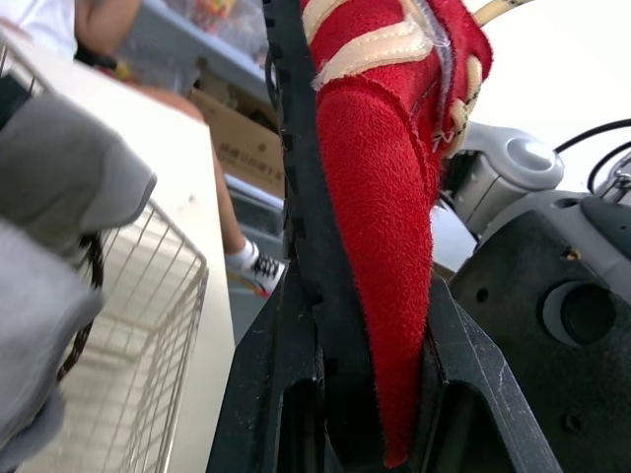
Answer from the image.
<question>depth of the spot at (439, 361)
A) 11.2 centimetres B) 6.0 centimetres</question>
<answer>B) 6.0 centimetres</answer>
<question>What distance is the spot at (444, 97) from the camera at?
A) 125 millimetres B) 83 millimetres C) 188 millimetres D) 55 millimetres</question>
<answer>B) 83 millimetres</answer>
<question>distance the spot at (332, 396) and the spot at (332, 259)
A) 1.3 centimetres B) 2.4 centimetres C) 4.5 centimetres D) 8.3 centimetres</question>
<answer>B) 2.4 centimetres</answer>
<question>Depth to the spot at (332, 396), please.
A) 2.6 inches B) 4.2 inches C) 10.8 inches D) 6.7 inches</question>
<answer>A) 2.6 inches</answer>
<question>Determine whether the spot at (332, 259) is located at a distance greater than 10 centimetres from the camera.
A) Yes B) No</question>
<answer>B) No</answer>
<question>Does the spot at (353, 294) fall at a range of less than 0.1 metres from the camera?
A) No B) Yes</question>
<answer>B) Yes</answer>
